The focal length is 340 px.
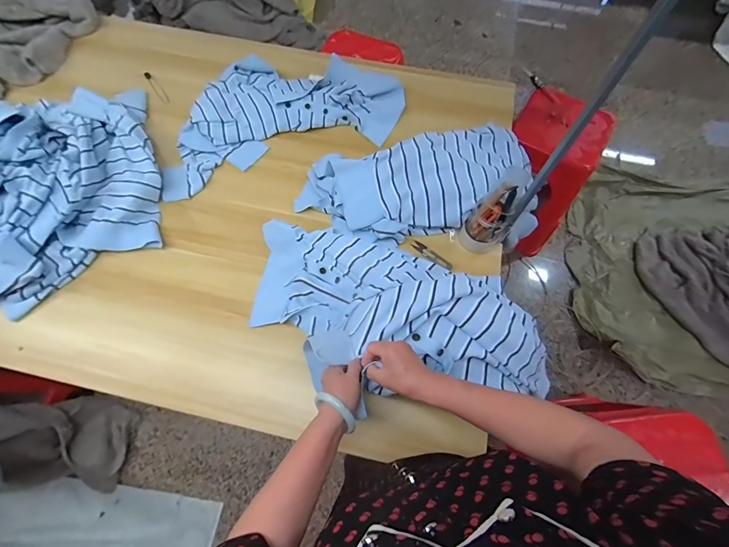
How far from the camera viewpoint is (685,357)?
1376 millimetres

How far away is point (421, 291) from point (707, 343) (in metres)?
1.51

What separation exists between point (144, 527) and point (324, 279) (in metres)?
1.19

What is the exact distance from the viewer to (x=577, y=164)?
1.17 metres

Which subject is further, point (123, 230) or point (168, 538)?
point (168, 538)

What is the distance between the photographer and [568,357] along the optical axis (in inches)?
55.22

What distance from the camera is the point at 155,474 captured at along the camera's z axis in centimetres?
125.2

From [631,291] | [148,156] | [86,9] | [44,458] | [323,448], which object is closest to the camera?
[323,448]

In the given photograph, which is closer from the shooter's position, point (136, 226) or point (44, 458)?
point (136, 226)

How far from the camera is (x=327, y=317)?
697 mm

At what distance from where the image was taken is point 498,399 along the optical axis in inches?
16.44

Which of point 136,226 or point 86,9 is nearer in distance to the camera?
point 136,226

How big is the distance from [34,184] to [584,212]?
6.577 ft

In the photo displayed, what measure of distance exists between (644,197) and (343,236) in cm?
171.7

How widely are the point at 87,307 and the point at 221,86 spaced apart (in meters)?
0.62

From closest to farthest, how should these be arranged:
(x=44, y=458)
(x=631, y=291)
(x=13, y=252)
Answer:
(x=13, y=252) → (x=44, y=458) → (x=631, y=291)

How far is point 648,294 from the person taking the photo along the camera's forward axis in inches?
58.76

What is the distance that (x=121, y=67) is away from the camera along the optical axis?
0.98 m

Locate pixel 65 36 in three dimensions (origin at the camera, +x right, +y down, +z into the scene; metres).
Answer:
(-0.866, -0.686, 0.997)

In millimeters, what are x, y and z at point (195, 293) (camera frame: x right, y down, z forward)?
(-360, 42, 734)

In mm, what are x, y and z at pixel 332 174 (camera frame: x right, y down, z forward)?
(-71, -222, 771)

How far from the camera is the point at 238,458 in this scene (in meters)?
1.29

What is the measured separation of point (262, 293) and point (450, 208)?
17.23 inches
